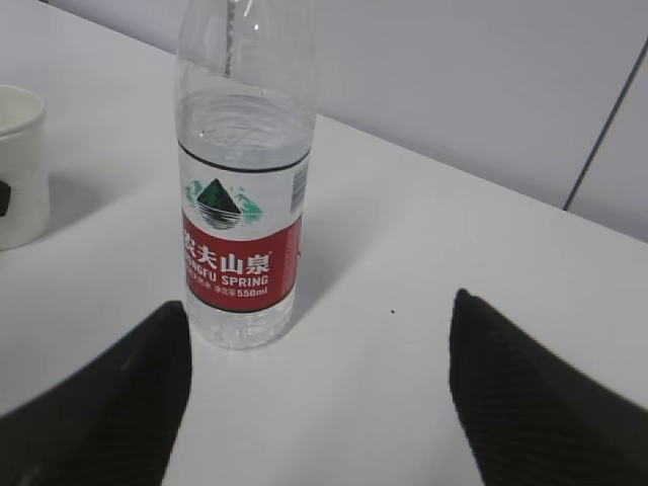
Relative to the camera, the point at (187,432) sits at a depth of 24.2 cm.
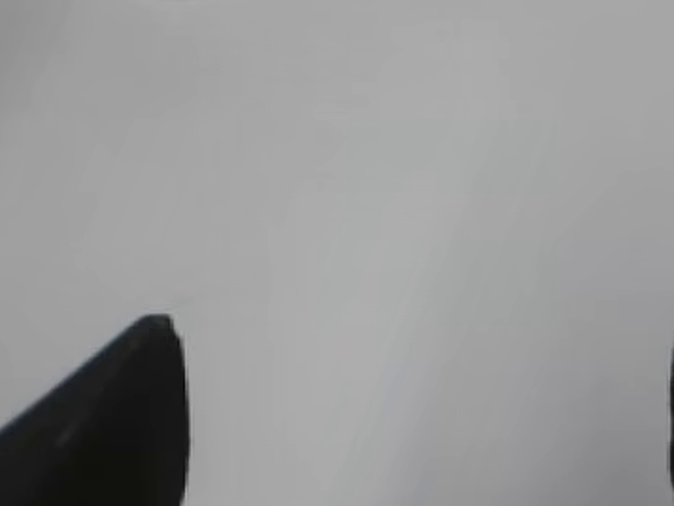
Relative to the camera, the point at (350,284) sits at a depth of 39.2 cm.
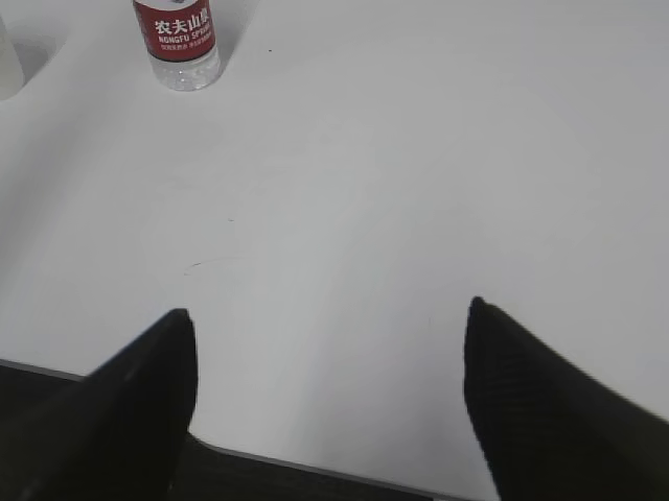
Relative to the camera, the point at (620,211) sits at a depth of 40.6 cm.
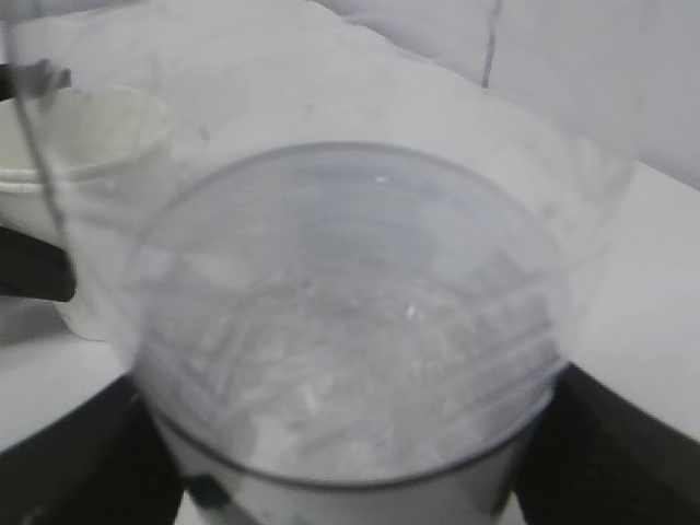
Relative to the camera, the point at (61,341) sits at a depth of 23.1 cm.
